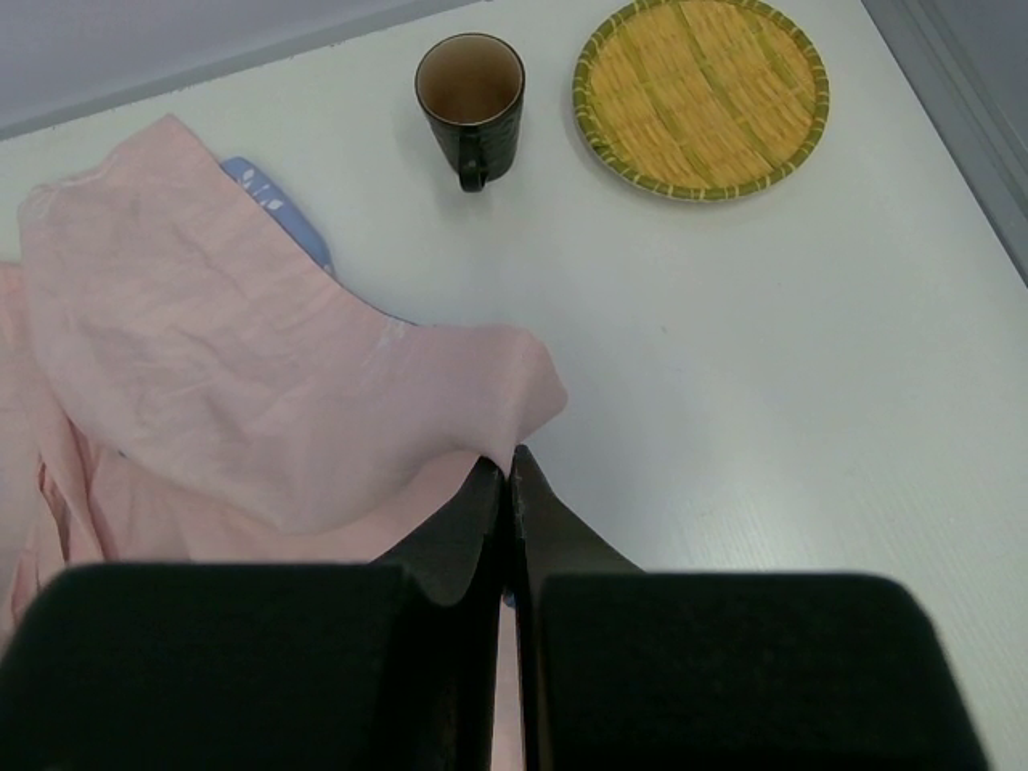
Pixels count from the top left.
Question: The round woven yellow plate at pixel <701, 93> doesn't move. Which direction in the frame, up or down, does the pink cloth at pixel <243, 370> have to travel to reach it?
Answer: Up.

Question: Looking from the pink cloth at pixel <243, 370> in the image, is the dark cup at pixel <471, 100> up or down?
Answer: Up.

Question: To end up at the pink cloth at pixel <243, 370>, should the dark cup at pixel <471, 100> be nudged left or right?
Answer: Left.

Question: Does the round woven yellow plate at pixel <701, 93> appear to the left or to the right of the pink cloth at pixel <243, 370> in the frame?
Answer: Right.

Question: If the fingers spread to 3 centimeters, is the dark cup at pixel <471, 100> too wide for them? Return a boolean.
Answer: True

